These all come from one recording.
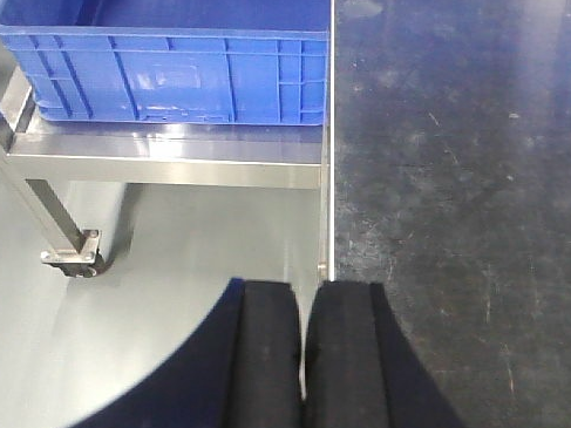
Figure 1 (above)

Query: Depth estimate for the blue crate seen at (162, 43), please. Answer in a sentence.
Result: The blue crate seen at (162, 43) lies at roughly 0.70 m from the camera.
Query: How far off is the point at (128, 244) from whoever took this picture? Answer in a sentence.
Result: The point at (128, 244) is at a depth of 1.20 m.
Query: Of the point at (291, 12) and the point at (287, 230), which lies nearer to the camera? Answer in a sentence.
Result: In the depth comparison of the point at (291, 12) and the point at (287, 230), the closer one is the point at (291, 12).
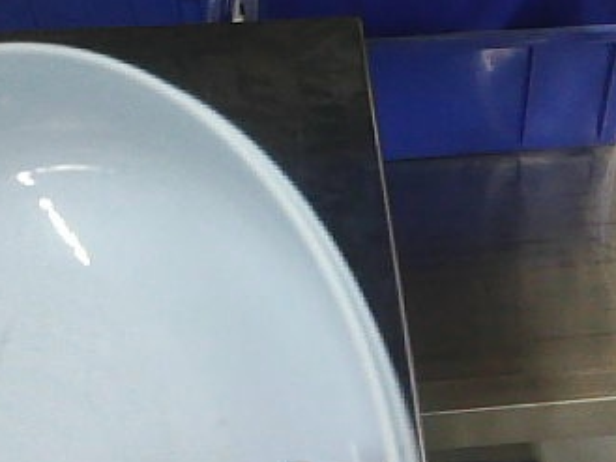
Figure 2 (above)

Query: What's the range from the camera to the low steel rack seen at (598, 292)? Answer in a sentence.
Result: The camera is separated from the low steel rack seen at (598, 292) by 0.96 m.
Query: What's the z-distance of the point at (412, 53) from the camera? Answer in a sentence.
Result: In camera coordinates, the point at (412, 53) has a depth of 1.07 m.
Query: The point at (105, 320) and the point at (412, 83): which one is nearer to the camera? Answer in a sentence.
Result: Of the point at (105, 320) and the point at (412, 83), the one in front from the camera's view is the point at (105, 320).
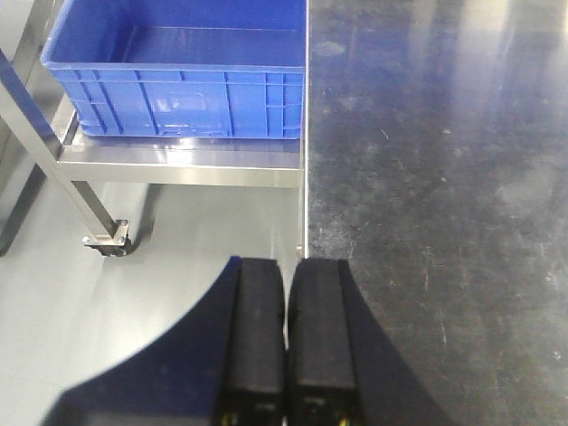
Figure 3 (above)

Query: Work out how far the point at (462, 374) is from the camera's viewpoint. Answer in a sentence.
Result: The estimated depth of the point at (462, 374) from the camera is 0.23 m.
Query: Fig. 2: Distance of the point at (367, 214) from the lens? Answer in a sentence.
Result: The range from the camera to the point at (367, 214) is 0.43 m.
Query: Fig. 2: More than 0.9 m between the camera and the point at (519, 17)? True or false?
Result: True
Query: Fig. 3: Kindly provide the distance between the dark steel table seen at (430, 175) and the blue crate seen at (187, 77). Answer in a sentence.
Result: The actual distance between the dark steel table seen at (430, 175) and the blue crate seen at (187, 77) is close to 0.51 m.
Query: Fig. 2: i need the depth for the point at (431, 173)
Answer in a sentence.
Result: Looking through the camera, the point at (431, 173) is about 1.16 m away.
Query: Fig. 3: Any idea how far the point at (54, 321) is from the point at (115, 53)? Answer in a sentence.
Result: A string stretched from the point at (54, 321) to the point at (115, 53) would measure 0.63 m.
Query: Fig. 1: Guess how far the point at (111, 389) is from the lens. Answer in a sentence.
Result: The distance between the camera and the point at (111, 389) comes out to 1.03 m.
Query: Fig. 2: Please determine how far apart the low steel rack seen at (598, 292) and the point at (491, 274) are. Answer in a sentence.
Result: The segment joining the low steel rack seen at (598, 292) and the point at (491, 274) has a length of 0.12 m.
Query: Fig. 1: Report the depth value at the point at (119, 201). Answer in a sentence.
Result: Measured from the camera, the point at (119, 201) is 1.26 m away.
